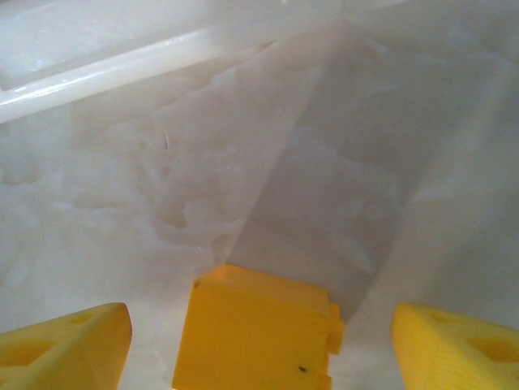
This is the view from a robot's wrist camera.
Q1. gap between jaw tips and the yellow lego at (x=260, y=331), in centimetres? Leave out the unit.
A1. 0.9

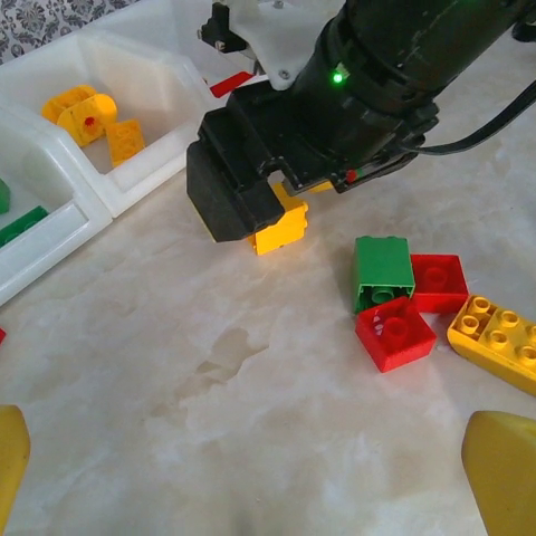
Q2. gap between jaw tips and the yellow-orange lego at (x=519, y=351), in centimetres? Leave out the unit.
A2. 20.1

